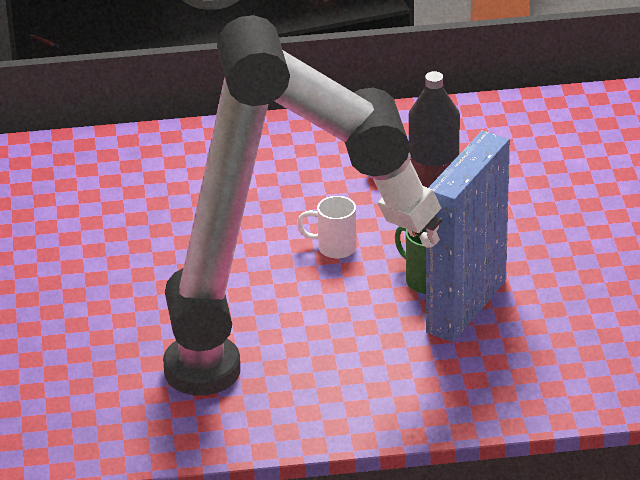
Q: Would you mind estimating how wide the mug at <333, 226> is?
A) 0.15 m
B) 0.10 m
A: B
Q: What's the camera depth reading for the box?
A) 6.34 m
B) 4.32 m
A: B
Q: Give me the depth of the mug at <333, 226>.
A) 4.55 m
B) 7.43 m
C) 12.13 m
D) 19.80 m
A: A
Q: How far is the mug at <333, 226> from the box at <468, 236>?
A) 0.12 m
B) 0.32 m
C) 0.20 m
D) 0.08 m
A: B
